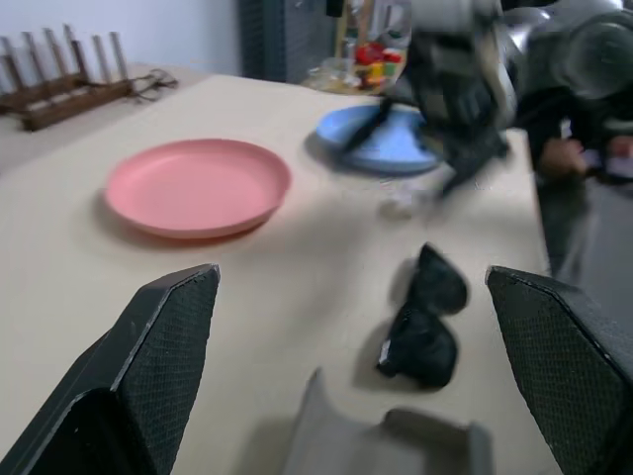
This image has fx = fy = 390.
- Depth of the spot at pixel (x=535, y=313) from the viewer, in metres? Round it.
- The camera is 0.08 m from the spot at pixel (x=535, y=313).
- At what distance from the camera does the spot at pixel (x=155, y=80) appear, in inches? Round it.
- Its depth is about 30 in.
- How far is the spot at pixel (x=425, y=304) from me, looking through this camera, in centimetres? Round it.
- 30 cm from the camera.
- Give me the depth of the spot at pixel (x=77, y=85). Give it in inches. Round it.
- The camera is 27 in from the spot at pixel (x=77, y=85).
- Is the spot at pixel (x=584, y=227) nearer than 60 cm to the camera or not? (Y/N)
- N.
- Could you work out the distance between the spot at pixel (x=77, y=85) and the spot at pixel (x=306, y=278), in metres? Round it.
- They're about 0.64 m apart.
